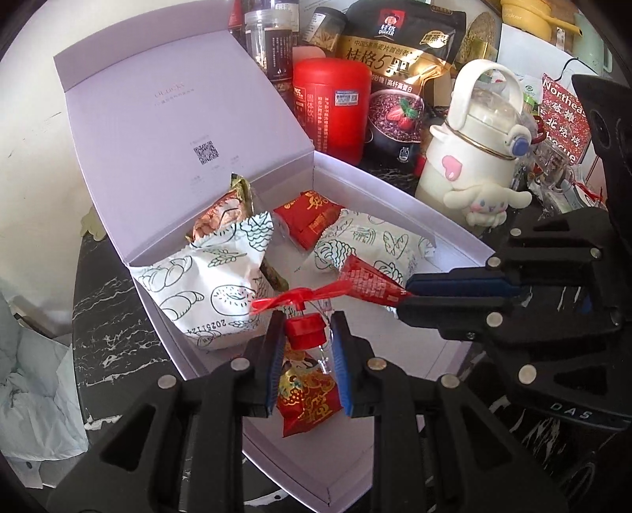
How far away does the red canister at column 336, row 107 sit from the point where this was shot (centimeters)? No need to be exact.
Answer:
25
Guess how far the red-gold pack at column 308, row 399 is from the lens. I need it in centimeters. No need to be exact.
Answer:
13
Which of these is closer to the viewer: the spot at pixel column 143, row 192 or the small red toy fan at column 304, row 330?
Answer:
small red toy fan at column 304, row 330
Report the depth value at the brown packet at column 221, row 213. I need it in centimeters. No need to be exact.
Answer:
18
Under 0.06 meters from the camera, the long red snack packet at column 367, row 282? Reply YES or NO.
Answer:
NO
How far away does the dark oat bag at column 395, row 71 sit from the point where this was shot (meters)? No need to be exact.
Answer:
0.25
